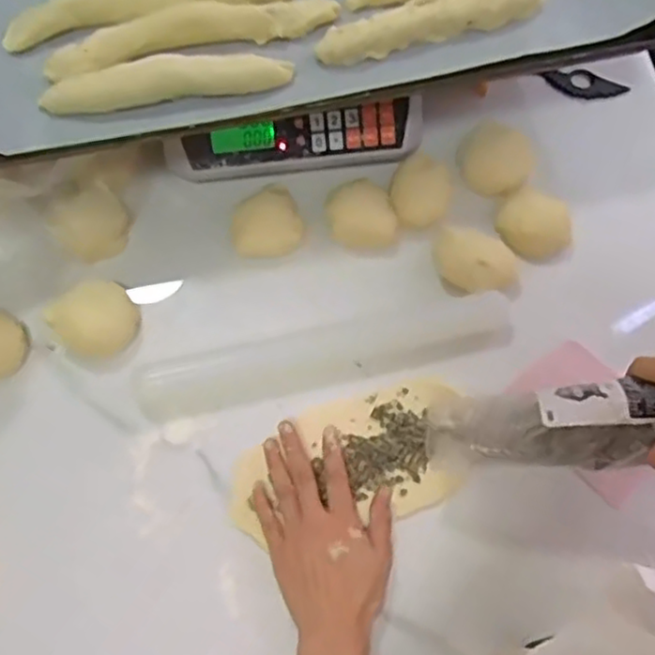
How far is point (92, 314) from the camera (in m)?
0.566
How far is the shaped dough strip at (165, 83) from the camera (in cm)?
54.5
